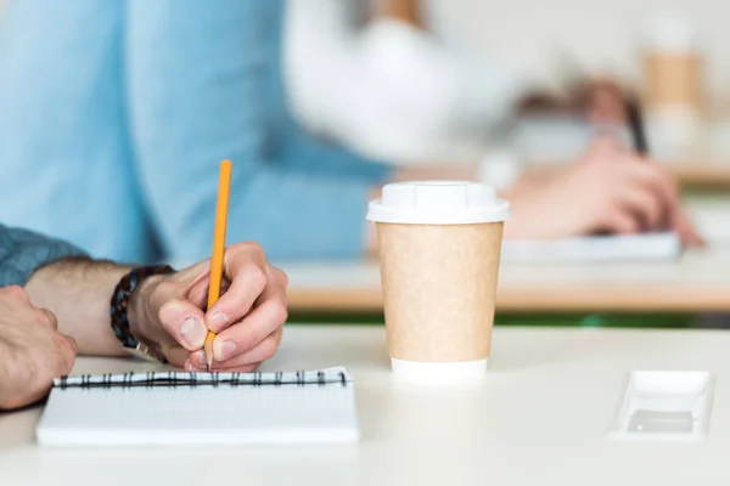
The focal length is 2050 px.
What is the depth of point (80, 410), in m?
1.210
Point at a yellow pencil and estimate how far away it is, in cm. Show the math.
Position in the image: (218, 248)
Opposite edges: (208, 369), (225, 160)
Apparent size = √((225 − 208)² + (369 − 160)²) = 210 px
Actual size ≈ 13.5 cm
Distance = focal length × actual size ÷ apparent size = 2050 × 13.5 ÷ 210 = 131.8 cm
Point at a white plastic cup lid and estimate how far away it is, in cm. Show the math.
Position in the image: (438, 203)
Opposite edges: (370, 204), (509, 203)
Apparent size = √((509 − 370)² + (204 − 203)²) = 139 px
Actual size ≈ 9.0 cm
Distance = focal length × actual size ÷ apparent size = 2050 × 9.0 ÷ 139 = 132.7 cm
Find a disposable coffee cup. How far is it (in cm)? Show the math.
Position in the image: (438, 276)
Opposite edges: (438, 181), (441, 380)
Apparent size = √((441 − 438)² + (380 − 181)²) = 199 px
Actual size ≈ 13.0 cm
Distance = focal length × actual size ÷ apparent size = 2050 × 13.0 ÷ 199 = 133.9 cm
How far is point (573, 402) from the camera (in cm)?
126.5
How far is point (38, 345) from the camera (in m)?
1.285
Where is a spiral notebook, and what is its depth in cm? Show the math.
Position in the image: (201, 408)
Opposite edges: (43, 416), (354, 406)
Apparent size = √((354 − 43)² + (416 − 406)²) = 311 px
Actual size ≈ 18.4 cm
Distance = focal length × actual size ÷ apparent size = 2050 × 18.4 ÷ 311 = 121.3 cm
